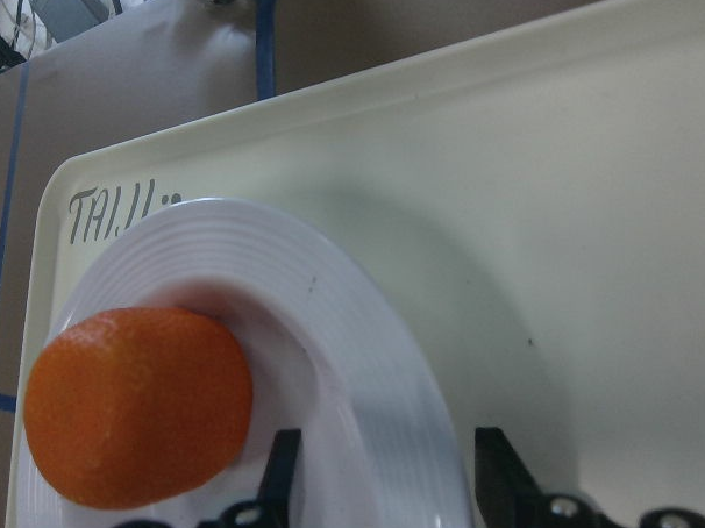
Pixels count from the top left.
Prompt: Between the point at (x=517, y=298) and the point at (x=279, y=173), which is at greater depth?
Response: The point at (x=279, y=173).

Prompt: depth from camera for the point at (x=230, y=164)
Use cm. A rough figure will do. Spell it out.
Response: Twenty-six centimetres.

Prompt: What's the depth to the point at (x=322, y=444)? Use cm. A rough figure will do. Spell it out.
Response: Twenty centimetres.

Prompt: Would you say the point at (x=448, y=461) lies more than 30 centimetres from where the camera is? (yes/no)
Response: No.

Prompt: Estimate how far the point at (x=599, y=351) lies from the point at (x=279, y=173) in the physical scene. Use cm. A rough figure will do. Spell it out.
Response: Fifteen centimetres.

Prompt: How far back from the lens is the point at (x=599, y=351)? Use cm. A rough figure will do. Spell it out.
Response: Sixteen centimetres.

Prompt: Say the depth of the point at (x=389, y=508). Use cm. A rough figure will do. Spell it out.
Response: Fifteen centimetres.

